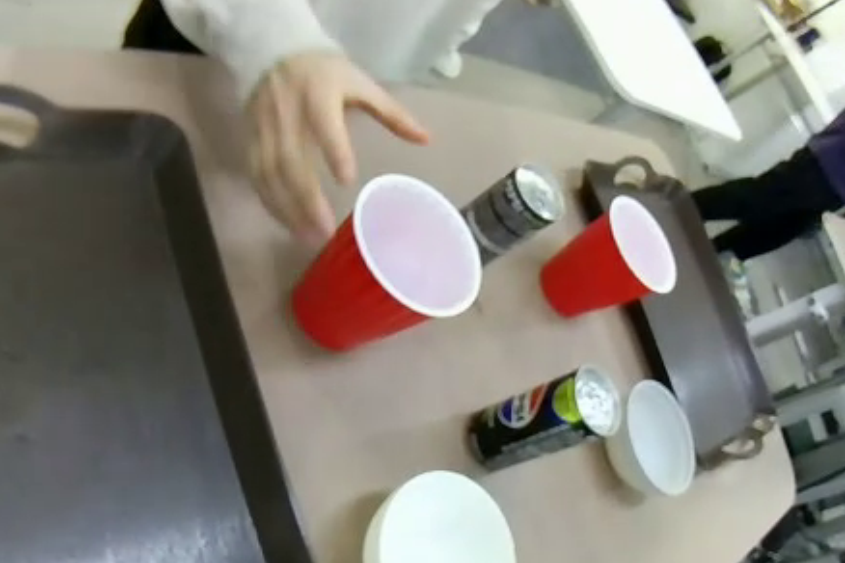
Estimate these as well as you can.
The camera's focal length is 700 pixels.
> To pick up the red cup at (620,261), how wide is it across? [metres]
about 0.080 m
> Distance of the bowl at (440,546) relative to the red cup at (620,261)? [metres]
about 0.307 m
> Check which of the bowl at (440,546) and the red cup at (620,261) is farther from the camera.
the red cup
